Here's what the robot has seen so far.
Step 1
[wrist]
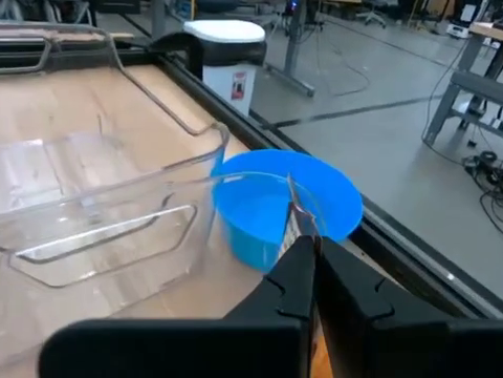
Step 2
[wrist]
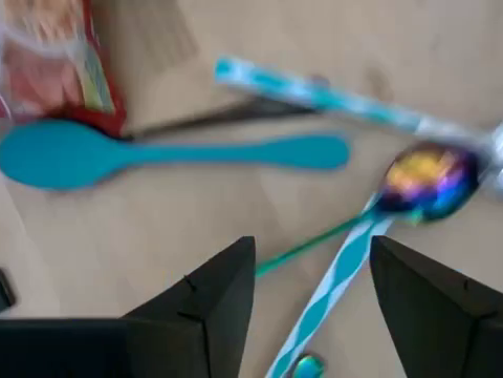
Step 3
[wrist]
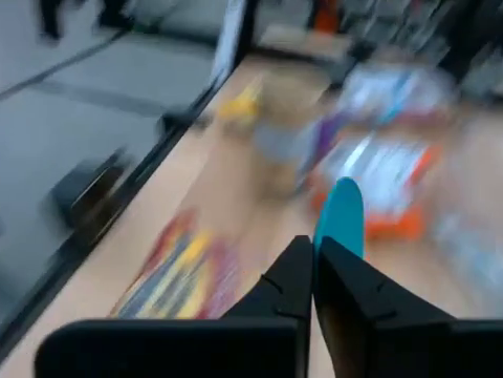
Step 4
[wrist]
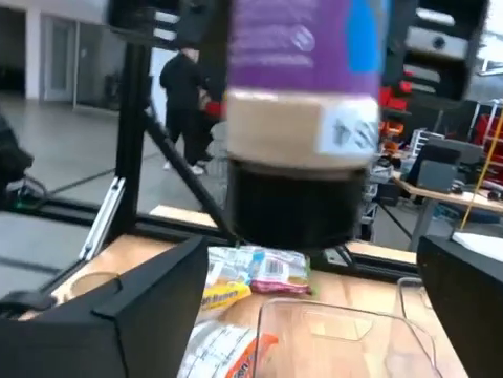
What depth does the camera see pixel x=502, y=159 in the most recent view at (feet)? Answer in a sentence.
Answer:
I'd estimate 13.4 ft.
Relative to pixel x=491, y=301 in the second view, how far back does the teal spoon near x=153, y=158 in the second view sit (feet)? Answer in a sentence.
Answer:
I'd say 0.4 ft.
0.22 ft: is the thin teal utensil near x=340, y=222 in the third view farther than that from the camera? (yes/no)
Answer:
yes
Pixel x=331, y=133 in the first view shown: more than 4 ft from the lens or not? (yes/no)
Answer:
yes
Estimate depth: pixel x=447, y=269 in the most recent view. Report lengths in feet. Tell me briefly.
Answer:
About 0.3 ft from the camera.
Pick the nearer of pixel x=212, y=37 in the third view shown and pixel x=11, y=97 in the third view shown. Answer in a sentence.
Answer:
The closer one is pixel x=212, y=37 in the third view shown.
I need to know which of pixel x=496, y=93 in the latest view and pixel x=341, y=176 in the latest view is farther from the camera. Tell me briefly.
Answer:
Farther: pixel x=496, y=93 in the latest view
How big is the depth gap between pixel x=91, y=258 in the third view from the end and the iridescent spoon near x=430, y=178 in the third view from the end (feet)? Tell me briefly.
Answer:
Approximately 0.2 ft.
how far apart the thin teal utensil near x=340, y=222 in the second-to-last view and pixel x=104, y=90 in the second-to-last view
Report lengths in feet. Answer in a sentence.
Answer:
My estimate is 7.6 ft.
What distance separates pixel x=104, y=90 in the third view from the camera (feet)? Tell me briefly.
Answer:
Roughly 7.1 ft.
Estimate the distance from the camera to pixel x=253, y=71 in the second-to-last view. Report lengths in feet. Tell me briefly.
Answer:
1.9 ft from the camera.
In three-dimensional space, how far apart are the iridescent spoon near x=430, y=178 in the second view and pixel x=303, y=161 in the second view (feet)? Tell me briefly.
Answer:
~0.2 ft
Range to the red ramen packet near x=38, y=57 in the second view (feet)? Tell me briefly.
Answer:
About 0.5 ft.
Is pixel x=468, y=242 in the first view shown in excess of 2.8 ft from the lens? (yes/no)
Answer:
yes
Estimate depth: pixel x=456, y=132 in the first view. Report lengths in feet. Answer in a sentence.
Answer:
The camera is 8.4 ft from pixel x=456, y=132 in the first view.
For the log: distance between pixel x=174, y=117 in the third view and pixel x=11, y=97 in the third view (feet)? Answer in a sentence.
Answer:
It's about 6.7 ft.
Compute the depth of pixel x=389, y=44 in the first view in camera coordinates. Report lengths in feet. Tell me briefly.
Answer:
15.2 ft or so.
